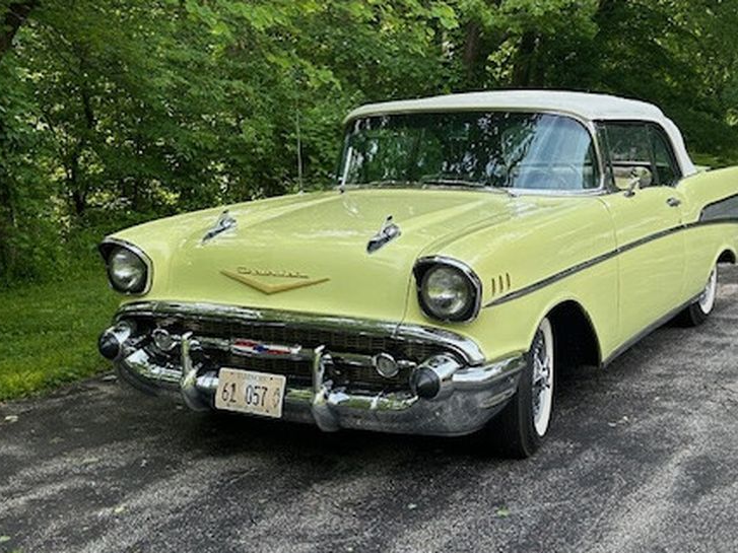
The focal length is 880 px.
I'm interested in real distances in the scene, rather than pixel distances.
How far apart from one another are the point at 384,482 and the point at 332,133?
7.46 meters

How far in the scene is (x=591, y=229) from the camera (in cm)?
420

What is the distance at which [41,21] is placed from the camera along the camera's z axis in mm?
6296

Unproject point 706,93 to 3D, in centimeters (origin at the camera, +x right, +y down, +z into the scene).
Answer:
(658, -357, 1711)

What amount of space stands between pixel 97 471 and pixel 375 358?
135 centimetres

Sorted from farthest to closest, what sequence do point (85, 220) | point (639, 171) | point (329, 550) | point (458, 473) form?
point (85, 220), point (639, 171), point (458, 473), point (329, 550)

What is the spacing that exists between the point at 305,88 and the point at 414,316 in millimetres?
7667

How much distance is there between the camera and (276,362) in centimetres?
367

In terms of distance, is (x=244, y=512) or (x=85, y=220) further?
(x=85, y=220)

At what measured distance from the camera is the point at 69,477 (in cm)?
374

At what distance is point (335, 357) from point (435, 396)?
0.47 metres

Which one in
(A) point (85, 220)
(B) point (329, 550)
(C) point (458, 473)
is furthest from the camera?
(A) point (85, 220)

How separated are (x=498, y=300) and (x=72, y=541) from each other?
1.81 metres

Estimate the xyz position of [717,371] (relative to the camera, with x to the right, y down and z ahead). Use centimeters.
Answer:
(205, 56, 516)

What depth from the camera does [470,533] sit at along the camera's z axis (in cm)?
315

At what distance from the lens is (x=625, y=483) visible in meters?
3.56

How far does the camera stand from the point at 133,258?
400 centimetres

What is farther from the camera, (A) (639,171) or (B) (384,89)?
(B) (384,89)

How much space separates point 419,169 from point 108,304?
12.5 feet

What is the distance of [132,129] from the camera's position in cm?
1109

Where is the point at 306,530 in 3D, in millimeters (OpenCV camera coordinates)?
(-228, 921, 3187)

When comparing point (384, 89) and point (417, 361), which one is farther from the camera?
point (384, 89)

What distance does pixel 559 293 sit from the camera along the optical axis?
3907 mm
